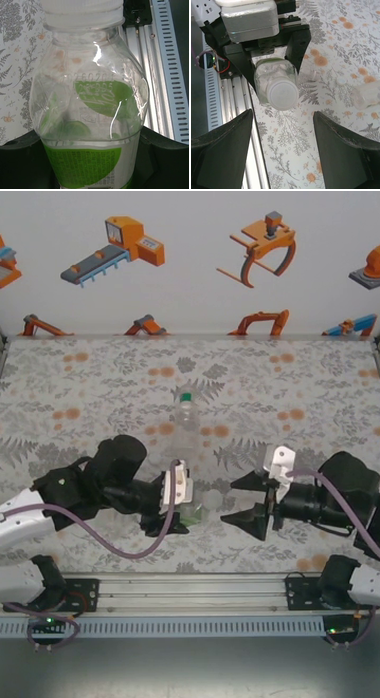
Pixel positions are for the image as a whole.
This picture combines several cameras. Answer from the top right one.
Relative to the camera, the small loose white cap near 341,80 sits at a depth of 48.9 centimeters.
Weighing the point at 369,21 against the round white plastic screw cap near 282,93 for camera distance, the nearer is the round white plastic screw cap near 282,93.
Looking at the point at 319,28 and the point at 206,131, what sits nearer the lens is the point at 206,131.
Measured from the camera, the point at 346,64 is 52.8 centimeters away.
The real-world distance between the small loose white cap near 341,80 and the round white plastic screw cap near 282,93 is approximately 38.4 centimeters.
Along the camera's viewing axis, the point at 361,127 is 43.0 centimeters out.
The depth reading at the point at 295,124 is 43.5 centimeters.
